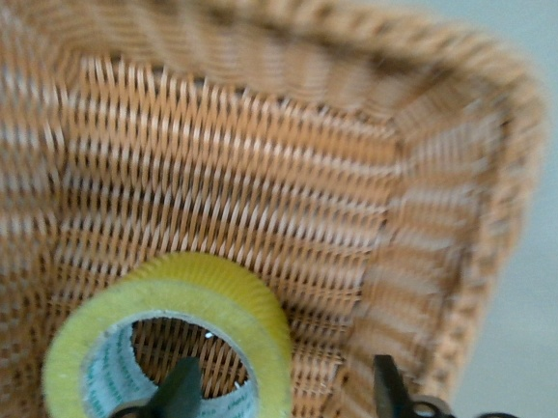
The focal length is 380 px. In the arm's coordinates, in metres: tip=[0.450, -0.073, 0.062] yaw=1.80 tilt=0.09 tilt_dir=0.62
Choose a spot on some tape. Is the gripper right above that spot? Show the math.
Tape: at (242, 290)
Spot straight below the gripper: (287, 360)
Error right in the picture ≈ -0.021 m
Error up in the picture ≈ 0.029 m
Picture right, in the arm's axes = (cos(yaw), sin(yaw)) = (cos(1.80), sin(1.80)) = (-0.227, 0.974)
Picture up, in the arm's axes = (-sin(yaw), cos(yaw)) = (-0.974, -0.227)
Move = error right × picture right + error up × picture up = -0.021 × (-0.227, 0.974) + 0.029 × (-0.974, -0.227) = (-0.023, -0.027) m
New position = tip + move = (0.450, -0.073) + (-0.023, -0.027) = (0.427, -0.100) m
Distance to move = √((-0.023)² + (-0.027)²) = 0.035 m
Lined up (within 0.02 m)? 0.035 ≥ 0.02, so no
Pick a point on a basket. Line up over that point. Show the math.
Basket: at (434, 193)
Spot straight below the gripper: (287, 360)
Error right in the picture ≈ 0.071 m
Error up in the picture ≈ 0.074 m
Picture right, in the arm's axes = (cos(yaw), sin(yaw)) = (cos(1.80), sin(1.80)) = (-0.227, 0.974)
Picture up, in the arm's axes = (-sin(yaw), cos(yaw)) = (-0.974, -0.227)
Move = error right × picture right + error up × picture up = 0.071 × (-0.227, 0.974) + 0.074 × (-0.974, -0.227) = (-0.088, 0.052) m
New position = tip + move = (0.450, -0.073) + (-0.088, 0.052) = (0.362, -0.021) m
Distance to move = √((-0.088)² + 0.052²) = 0.102 m
Lined up before the move (within 0.02 m)? 0.102 ≥ 0.02, so no
